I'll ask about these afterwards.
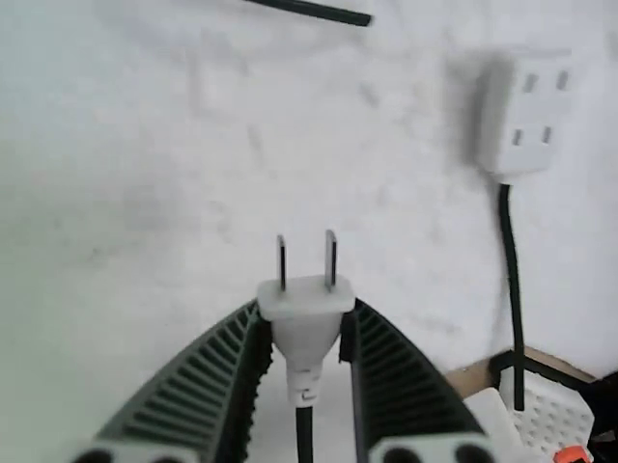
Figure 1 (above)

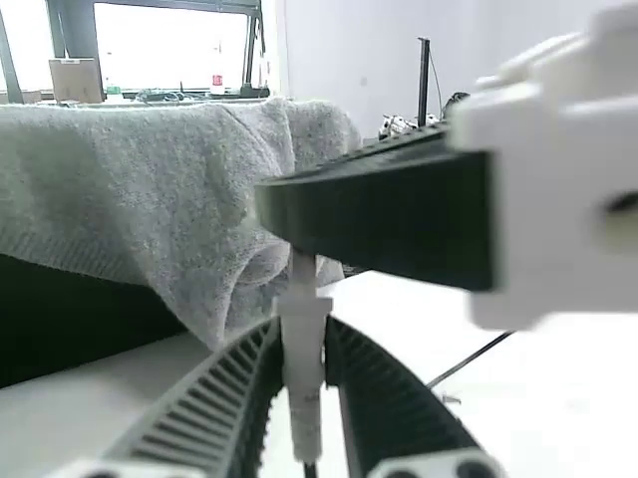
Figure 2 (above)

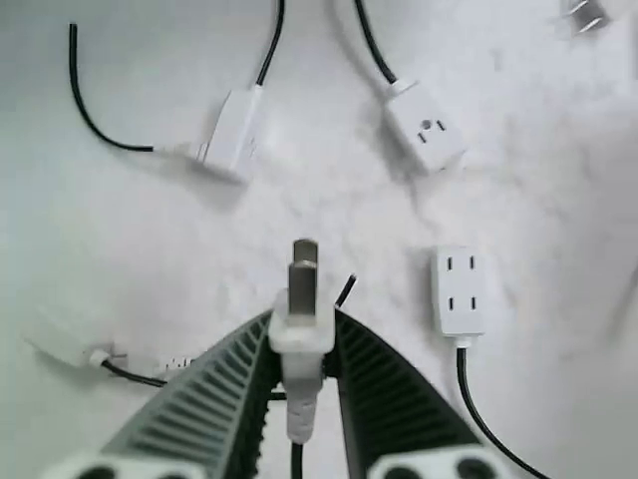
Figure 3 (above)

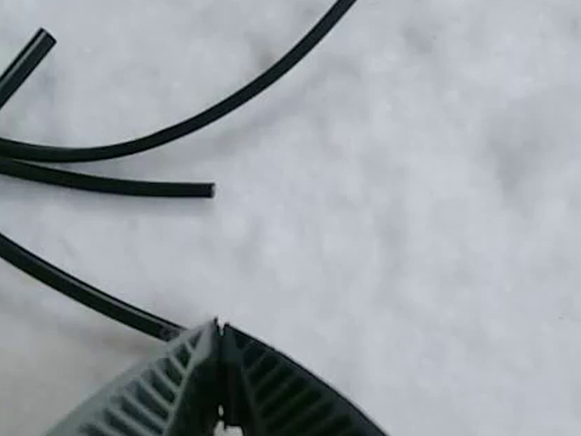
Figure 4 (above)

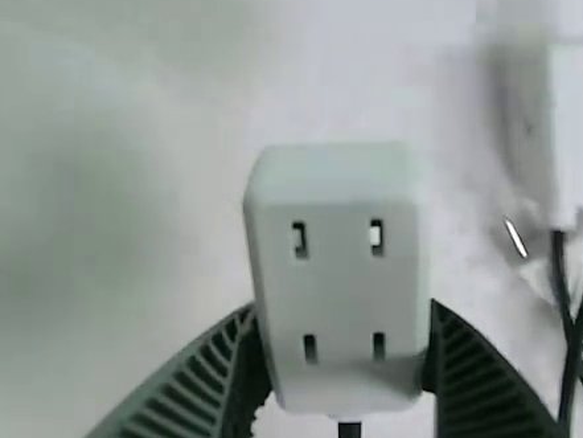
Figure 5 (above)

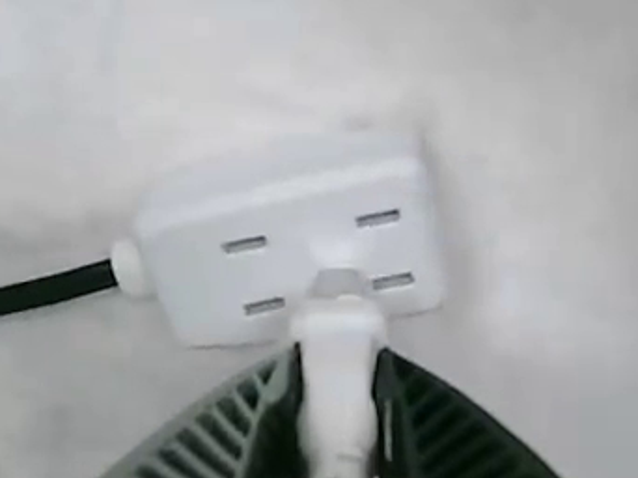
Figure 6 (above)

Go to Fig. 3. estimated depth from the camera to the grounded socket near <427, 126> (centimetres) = 25.1
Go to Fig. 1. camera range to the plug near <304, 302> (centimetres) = 11.7
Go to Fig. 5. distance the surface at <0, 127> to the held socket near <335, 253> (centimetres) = 14.3
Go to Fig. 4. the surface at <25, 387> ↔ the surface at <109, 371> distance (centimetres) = 1.9
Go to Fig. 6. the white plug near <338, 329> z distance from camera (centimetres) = 12.6
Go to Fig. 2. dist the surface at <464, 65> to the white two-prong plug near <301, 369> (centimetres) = 321.5
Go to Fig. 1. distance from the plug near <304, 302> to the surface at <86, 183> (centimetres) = 14.1
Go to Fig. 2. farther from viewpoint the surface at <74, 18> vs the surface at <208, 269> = surface at <74, 18>
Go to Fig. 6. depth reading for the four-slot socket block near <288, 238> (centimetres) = 14.3
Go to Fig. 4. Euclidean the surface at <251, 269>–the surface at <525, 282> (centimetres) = 5.7
